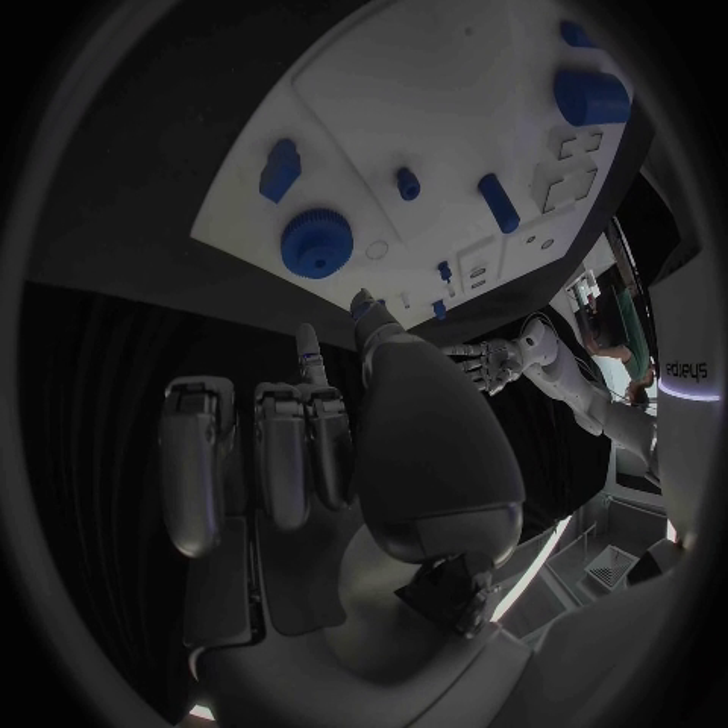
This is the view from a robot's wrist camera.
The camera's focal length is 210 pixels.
Q1. Which is nearer in depth, the spot at pixel (505, 313) or the spot at pixel (200, 298)?
A1. the spot at pixel (200, 298)

Q2. Let me know whether the spot at pixel (313, 179) is farther from the camera than 20 centimetres.
A2. no

Q3. Quick one: the spot at pixel (282, 238) nearer the lens than the spot at pixel (480, 228)?
A3. yes

Q4. In this picture, how far from the camera is the spot at pixel (217, 252) in centimeters? Roughly is fine. Spell it out.
A4. fourteen centimetres

Q5. Kindly provide the distance between the spot at pixel (313, 179) and the spot at pixel (389, 182). Report lengths in centimeters. Roughly is fine. Spell it out.
A5. five centimetres

